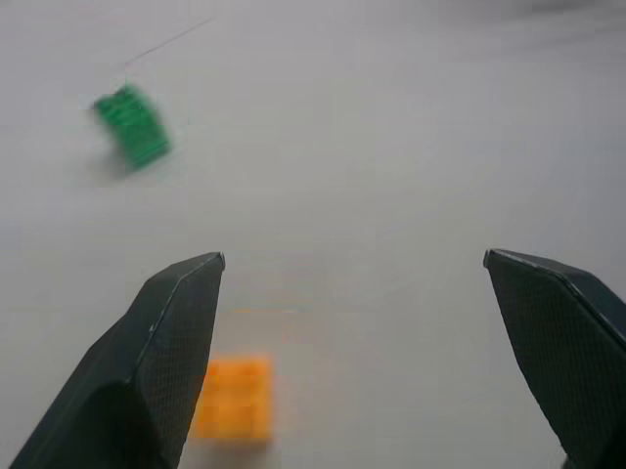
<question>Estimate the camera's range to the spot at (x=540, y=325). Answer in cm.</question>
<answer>around 7.6 centimeters</answer>
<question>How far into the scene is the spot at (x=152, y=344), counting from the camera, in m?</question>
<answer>around 0.060 meters</answer>
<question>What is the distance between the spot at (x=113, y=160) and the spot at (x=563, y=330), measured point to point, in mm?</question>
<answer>around 280 millimeters</answer>
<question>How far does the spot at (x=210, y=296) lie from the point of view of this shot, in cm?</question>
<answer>around 8.9 centimeters</answer>
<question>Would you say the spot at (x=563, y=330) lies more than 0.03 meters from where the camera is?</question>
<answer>yep</answer>
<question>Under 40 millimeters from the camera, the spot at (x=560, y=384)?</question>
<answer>nope</answer>
